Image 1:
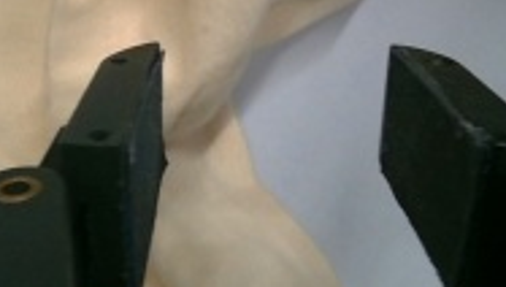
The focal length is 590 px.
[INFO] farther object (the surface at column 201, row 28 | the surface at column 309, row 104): the surface at column 309, row 104
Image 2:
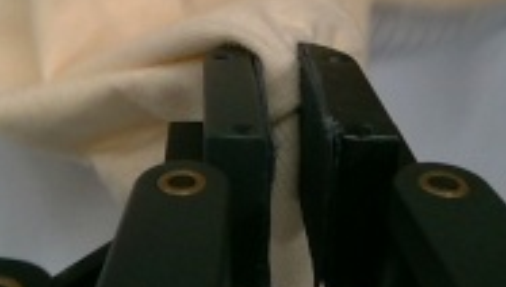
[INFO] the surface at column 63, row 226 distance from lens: 0.149 metres
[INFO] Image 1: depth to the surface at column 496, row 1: 0.216 metres
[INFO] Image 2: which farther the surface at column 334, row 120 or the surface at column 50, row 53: the surface at column 50, row 53
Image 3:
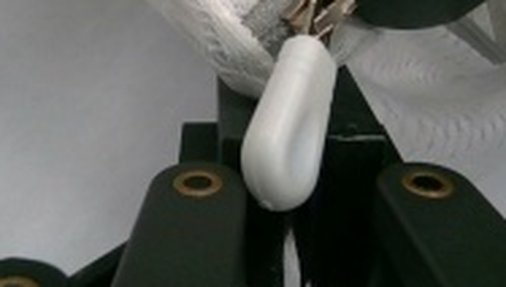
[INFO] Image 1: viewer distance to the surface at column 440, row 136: 0.085 metres
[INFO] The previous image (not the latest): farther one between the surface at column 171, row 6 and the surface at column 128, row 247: the surface at column 171, row 6
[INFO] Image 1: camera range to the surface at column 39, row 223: 0.064 metres
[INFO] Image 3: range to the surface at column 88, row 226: 0.134 metres
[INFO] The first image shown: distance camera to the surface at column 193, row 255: 0.132 metres
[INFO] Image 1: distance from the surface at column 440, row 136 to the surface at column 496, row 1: 0.154 metres
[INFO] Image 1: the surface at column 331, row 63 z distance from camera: 0.180 metres
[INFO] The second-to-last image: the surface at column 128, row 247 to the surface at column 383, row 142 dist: 0.037 metres
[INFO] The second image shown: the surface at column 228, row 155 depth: 0.082 metres
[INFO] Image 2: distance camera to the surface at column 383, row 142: 0.081 metres
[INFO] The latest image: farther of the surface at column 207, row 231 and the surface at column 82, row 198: the surface at column 82, row 198
